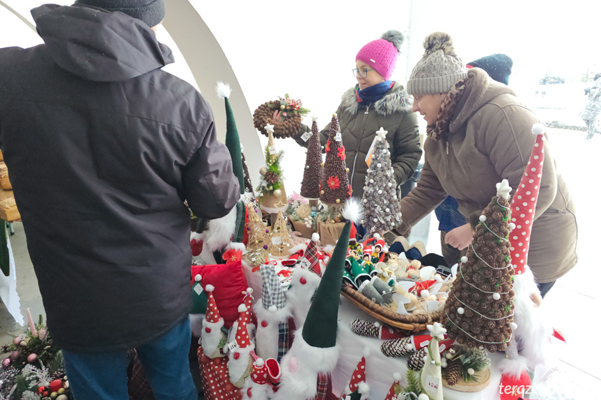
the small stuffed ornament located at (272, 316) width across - 14.1 cm.
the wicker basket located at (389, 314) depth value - 144.2 cm.
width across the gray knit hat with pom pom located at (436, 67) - 19.7 cm.
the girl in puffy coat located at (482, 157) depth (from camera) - 171.4 cm.
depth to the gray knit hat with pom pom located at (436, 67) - 177.1 cm.
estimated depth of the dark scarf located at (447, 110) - 178.3 cm.
